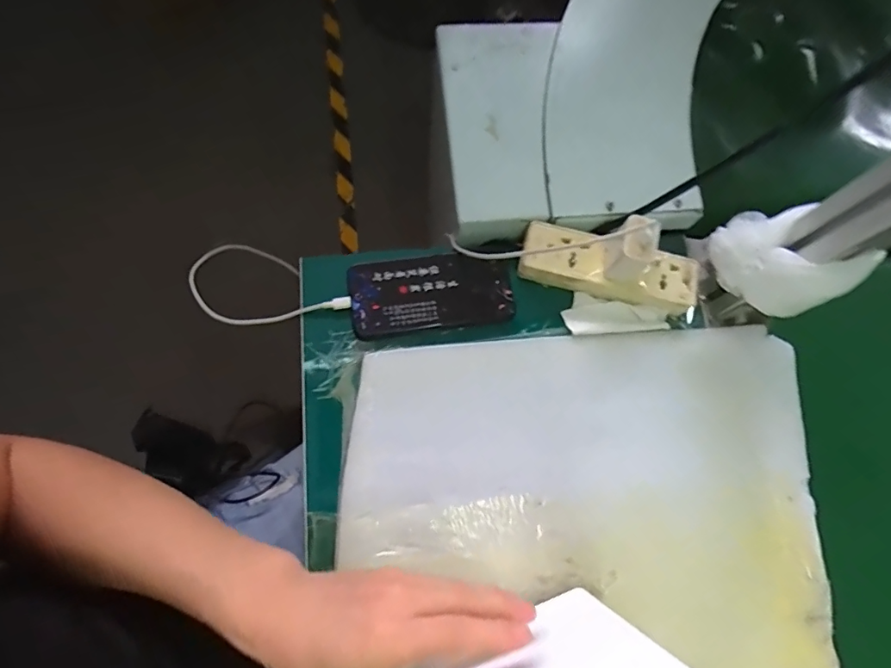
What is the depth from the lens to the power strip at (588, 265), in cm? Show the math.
Edge pixels: (523, 248), (697, 290)
True size across the view ~ 17.1 cm
Apparent size = sqrt((697 - 523)**2 + (290 - 248)**2) = 179 px
Focal length ~ 480 px
Depth = focal length * true size / apparent size = 480 * 17.1 / 179 = 45.9 cm
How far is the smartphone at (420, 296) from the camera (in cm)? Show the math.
Edge pixels: (350, 304), (510, 282)
True size across the view ~ 15.4 cm
Apparent size = sqrt((510 - 350)**2 + (304 - 282)**2) = 162 px
Depth = focal length * true size / apparent size = 480 * 15.4 / 162 = 45.6 cm
